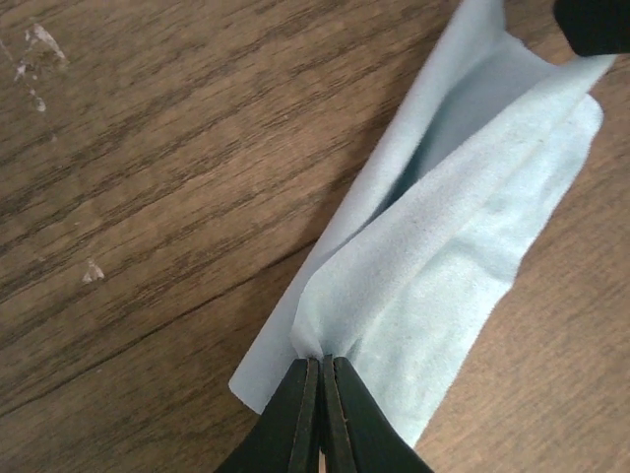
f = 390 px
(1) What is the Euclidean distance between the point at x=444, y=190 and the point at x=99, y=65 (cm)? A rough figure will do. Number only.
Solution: 10
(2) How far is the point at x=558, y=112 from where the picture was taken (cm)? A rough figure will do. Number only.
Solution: 11
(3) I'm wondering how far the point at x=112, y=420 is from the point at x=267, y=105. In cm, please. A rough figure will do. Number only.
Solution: 10
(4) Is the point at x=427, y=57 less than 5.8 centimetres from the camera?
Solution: No.
